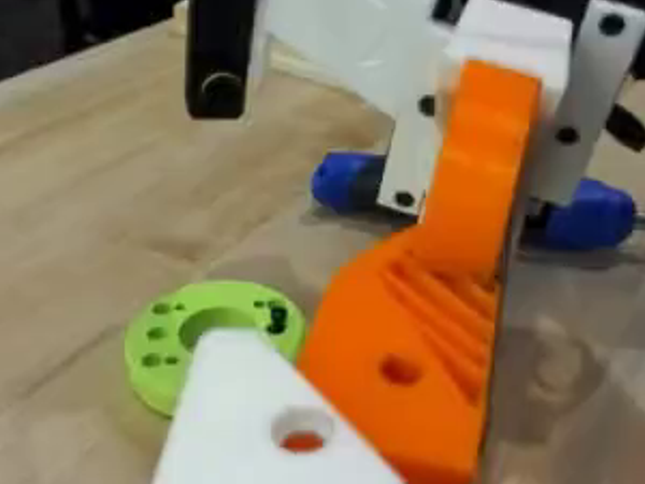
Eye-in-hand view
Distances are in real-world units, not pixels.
Straight-line distance, the point at (633, 287) to the point at (106, 482): 309 millimetres.
The point at (633, 287) appears at a camera distance of 456 millimetres.
The 3D distance between the point at (218, 59) and the point at (250, 323) comes to 139 millimetres.
Depth comparison of the point at (106, 482) and the point at (383, 224): the farther is the point at (383, 224).
A straight line from the point at (267, 188) to the point at (392, 306) would be 392 millimetres long.
From where the picture was taken, the point at (392, 306) is about 164 millimetres away.
Of the point at (267, 188) and the point at (218, 59), the camera is farther from the point at (267, 188).
